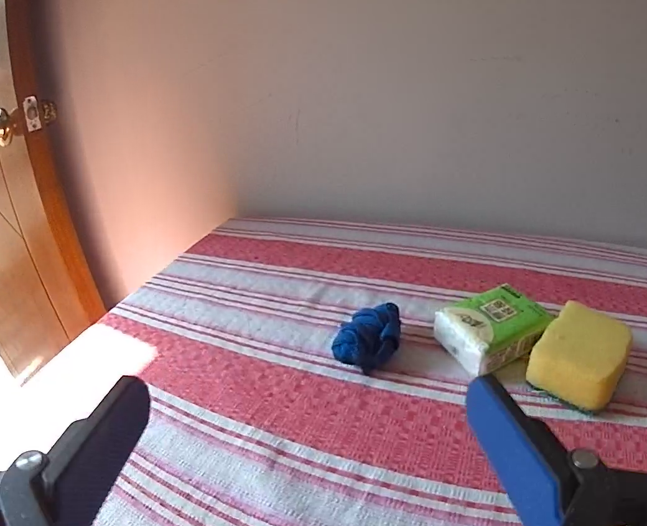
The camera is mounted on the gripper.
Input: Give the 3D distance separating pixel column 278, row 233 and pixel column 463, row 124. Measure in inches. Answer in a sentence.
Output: The distance of pixel column 278, row 233 from pixel column 463, row 124 is about 9.3 in.
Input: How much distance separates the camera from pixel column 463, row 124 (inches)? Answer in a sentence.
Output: Judging by eye, pixel column 463, row 124 is 14.2 in from the camera.
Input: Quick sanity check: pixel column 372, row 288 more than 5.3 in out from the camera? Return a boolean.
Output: true
